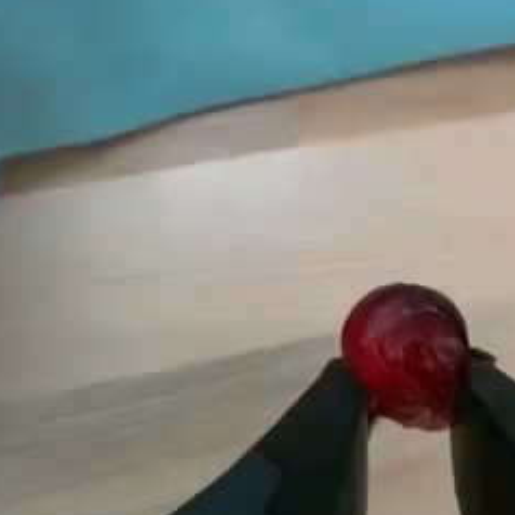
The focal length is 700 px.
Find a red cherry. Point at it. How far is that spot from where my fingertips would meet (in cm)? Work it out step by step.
Where the fingertips would meet: at (405, 389), depth ≈ 11.0 cm
Red cherry: at (407, 355), depth ≈ 9.7 cm
Forward = object depth - fingertip depth = 9.7 - 11.0 = -1.3 cm
Right of the fingertips ≈ -0.1 cm
Down from the fingertips ≈ -0.7 cm
Distance = √(forward² + right² + down²) = √((-1.3)² + (-0.1)² + (-0.7)²) = 1.5 cm
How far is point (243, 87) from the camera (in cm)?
15.6
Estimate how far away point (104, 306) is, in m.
0.160
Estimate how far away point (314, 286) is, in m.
0.169
